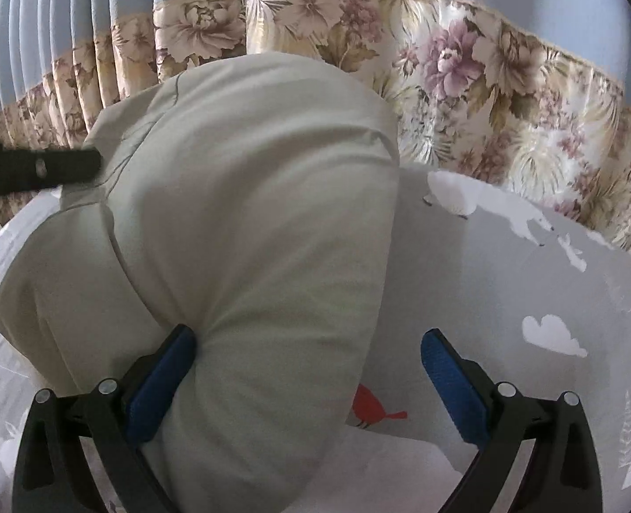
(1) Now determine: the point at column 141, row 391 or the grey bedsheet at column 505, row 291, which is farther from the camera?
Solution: The grey bedsheet at column 505, row 291.
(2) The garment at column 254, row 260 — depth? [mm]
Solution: Around 106 millimetres.
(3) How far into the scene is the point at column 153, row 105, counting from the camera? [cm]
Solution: Around 15.0 centimetres.
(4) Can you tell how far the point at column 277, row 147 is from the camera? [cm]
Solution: Around 12.3 centimetres.
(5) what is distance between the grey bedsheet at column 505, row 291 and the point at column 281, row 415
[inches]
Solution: Around 7.3 inches.
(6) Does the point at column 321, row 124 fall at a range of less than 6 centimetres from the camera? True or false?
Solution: False.
